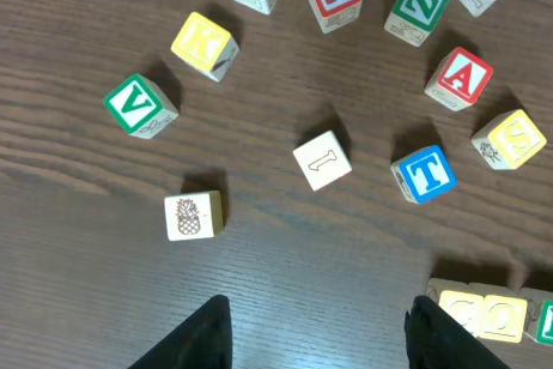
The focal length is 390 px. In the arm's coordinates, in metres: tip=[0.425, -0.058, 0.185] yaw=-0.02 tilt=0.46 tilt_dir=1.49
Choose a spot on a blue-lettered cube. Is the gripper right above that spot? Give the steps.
Blue-lettered cube: pixel (424, 175)
Going straight down, the gripper lands at: (305, 229)
Error right in the image ≈ 0.077 m
Error up in the image ≈ 0.040 m
Image right, in the arm's axes = (cos(yaw), sin(yaw)) = (cos(-0.02), sin(-0.02)) = (1.000, -0.020)
Image up, in the arm's axes = (-sin(yaw), cos(yaw)) = (0.020, 1.000)
Move = error right · image right + error up · image up = 0.077 · (1.000, -0.020) + 0.040 · (0.020, 1.000) = (0.078, 0.038) m
Target = tip + move = (0.425, -0.058) + (0.078, 0.038) = (0.503, -0.020) m
Length of the move = √(0.078² + 0.038²) = 0.087 m
Lined up (within 0.02 m)? 0.087 ≥ 0.02, so no
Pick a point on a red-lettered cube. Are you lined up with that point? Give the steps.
Red-lettered cube: pixel (459, 80)
Going straight down, the gripper lands at: (305, 229)
Error right in the image ≈ 0.099 m
Error up in the image ≈ 0.103 m
Image right, in the arm's axes = (cos(yaw), sin(yaw)) = (cos(-0.02), sin(-0.02)) = (1.000, -0.020)
Image up, in the arm's axes = (-sin(yaw), cos(yaw)) = (0.020, 1.000)
Move = error right · image right + error up · image up = 0.099 · (1.000, -0.020) + 0.103 · (0.020, 1.000) = (0.101, 0.101) m
Target = tip + move = (0.425, -0.058) + (0.101, 0.101) = (0.526, 0.043) m
Length of the move = √(0.101² + 0.101²) = 0.143 m
Lined up (within 0.02 m)? 0.143 ≥ 0.02, so no
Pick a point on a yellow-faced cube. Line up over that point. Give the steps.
Yellow-faced cube: pixel (206, 47)
Going straight down, the gripper lands at: (305, 229)
Error right in the image ≈ -0.067 m
Error up in the image ≈ 0.122 m
Image right, in the arm's axes = (cos(yaw), sin(yaw)) = (cos(-0.02), sin(-0.02)) = (1.000, -0.020)
Image up, in the arm's axes = (-sin(yaw), cos(yaw)) = (0.020, 1.000)
Move = error right · image right + error up · image up = -0.067 · (1.000, -0.020) + 0.122 · (0.020, 1.000) = (-0.065, 0.123) m
Target = tip + move = (0.425, -0.058) + (-0.065, 0.123) = (0.360, 0.065) m
Length of the move = √((-0.065)² + 0.123²) = 0.139 m
Lined up to begin with (within 0.02 m)? 0.139 ≥ 0.02, so no
